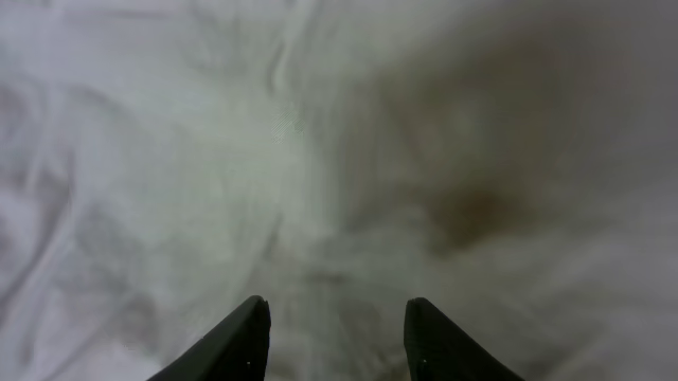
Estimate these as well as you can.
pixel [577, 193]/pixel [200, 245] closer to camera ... Pixel [577, 193]
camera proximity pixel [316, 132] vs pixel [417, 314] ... Pixel [417, 314]
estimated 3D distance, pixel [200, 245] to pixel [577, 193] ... 17.9cm
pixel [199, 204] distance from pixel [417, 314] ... 14.1cm
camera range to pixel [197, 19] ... 15.6cm
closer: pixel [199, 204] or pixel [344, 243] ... Pixel [344, 243]
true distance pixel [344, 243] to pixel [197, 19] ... 12.2cm
